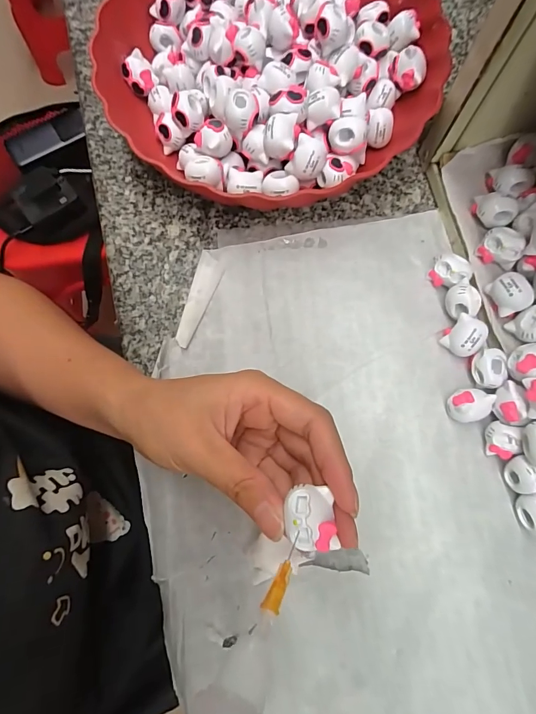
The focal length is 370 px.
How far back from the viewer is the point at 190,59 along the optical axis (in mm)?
286

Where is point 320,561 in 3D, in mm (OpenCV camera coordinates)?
(31, 123, 224)

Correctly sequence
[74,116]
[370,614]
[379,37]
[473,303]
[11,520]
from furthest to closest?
[74,116], [379,37], [473,303], [370,614], [11,520]

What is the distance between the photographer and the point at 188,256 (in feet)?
0.904

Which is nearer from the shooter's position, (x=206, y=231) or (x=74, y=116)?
(x=206, y=231)

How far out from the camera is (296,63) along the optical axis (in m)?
0.256

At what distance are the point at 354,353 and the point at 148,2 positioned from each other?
1.035 feet

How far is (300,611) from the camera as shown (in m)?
0.219

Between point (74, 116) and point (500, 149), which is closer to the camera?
point (500, 149)

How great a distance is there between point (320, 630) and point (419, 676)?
0.060 meters

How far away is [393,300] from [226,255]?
12.3cm

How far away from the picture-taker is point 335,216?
0.917 ft

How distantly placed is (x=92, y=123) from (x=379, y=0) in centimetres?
24.2

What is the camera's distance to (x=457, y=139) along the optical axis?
0.249 meters

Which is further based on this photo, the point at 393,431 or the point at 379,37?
the point at 379,37

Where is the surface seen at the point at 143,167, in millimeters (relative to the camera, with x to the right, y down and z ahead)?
(-98, -149, 293)

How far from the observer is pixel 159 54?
11.43 inches

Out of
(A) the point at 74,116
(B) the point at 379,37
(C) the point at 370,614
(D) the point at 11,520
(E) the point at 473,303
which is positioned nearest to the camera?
(D) the point at 11,520

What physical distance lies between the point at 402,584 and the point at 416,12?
385 millimetres

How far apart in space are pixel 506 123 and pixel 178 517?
32.6 centimetres

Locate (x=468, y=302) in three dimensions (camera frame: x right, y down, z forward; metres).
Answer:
(0.128, -0.035, 0.239)

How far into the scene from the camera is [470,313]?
24.1 centimetres

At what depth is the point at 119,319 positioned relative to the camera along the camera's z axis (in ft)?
0.872
